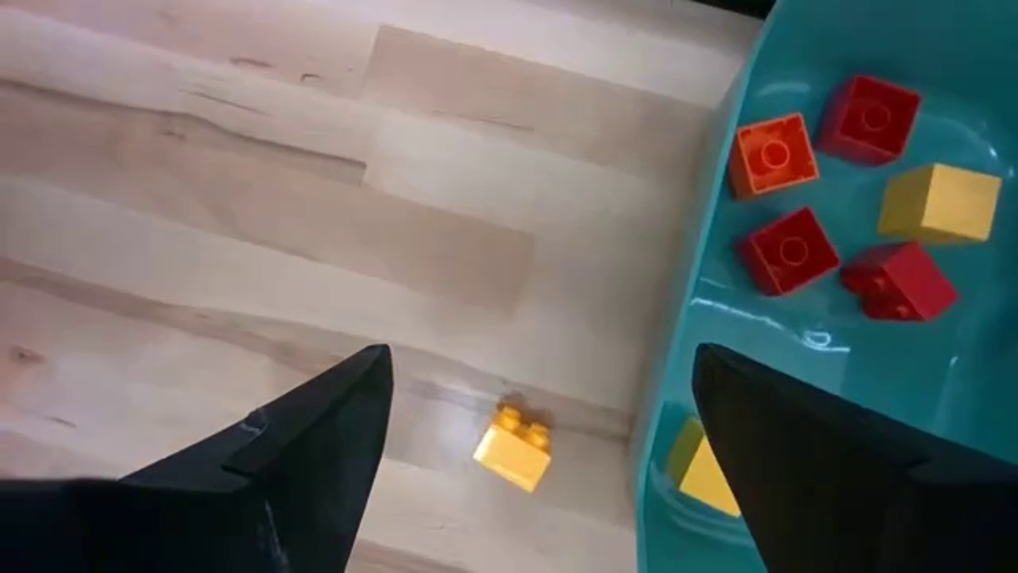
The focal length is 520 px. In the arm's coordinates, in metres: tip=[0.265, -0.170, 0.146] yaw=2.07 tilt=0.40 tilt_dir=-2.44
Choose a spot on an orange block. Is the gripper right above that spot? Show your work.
Orange block: at (772, 161)
Spot straight below the gripper: (554, 329)
Offset right in the picture ≈ 0.106 m
Offset up in the picture ≈ 0.083 m
Picture right, in the arm's axes = (cos(yaw), sin(yaw)) = (cos(2.07), sin(2.07)) = (-0.479, 0.878)
Picture up, in the arm's axes = (-sin(yaw), cos(yaw)) = (-0.878, -0.479)
Move = offset right × picture right + offset up × picture up = 0.106 × (-0.479, 0.878) + 0.083 × (-0.878, -0.479) = (-0.124, 0.053) m
New position = tip + move = (0.265, -0.170) + (-0.124, 0.053) = (0.141, -0.117) m
Distance to move = √((-0.124)² + 0.053²) = 0.135 m
Lined up (within 0.02 m)? 0.135 ≥ 0.02, so no
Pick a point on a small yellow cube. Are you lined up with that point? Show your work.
Small yellow cube: at (514, 448)
Spot straight below the gripper: (554, 329)
Offset right in the picture ≈ -0.017 m
Offset up in the picture ≈ -0.052 m
Picture right, in the arm's axes = (cos(yaw), sin(yaw)) = (cos(2.07), sin(2.07)) = (-0.479, 0.878)
Picture up, in the arm's axes = (-sin(yaw), cos(yaw)) = (-0.878, -0.479)
Move = offset right × picture right + offset up × picture up = -0.017 × (-0.479, 0.878) + (-0.052) × (-0.878, -0.479) = (0.054, 0.010) m
New position = tip + move = (0.265, -0.170) + (0.054, 0.010) = (0.319, -0.160) m
Distance to move = √(0.054² + 0.010²) = 0.055 m
Lined up (within 0.02 m)? 0.055 ≥ 0.02, so no
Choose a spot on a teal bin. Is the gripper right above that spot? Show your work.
Teal bin: at (924, 371)
Spot straight below the gripper: (554, 329)
Offset right in the picture ≈ 0.185 m
Offset up in the picture ≈ -0.019 m
Picture right, in the arm's axes = (cos(yaw), sin(yaw)) = (cos(2.07), sin(2.07)) = (-0.479, 0.878)
Picture up, in the arm's axes = (-sin(yaw), cos(yaw)) = (-0.878, -0.479)
Move = offset right × picture right + offset up × picture up = 0.185 × (-0.479, 0.878) + (-0.019) × (-0.878, -0.479) = (-0.072, 0.172) m
New position = tip + move = (0.265, -0.170) + (-0.072, 0.172) = (0.193, 0.002) m
Distance to move = √((-0.072)² + 0.172²) = 0.186 m
Lined up (within 0.02 m)? 0.186 ≥ 0.02, so no
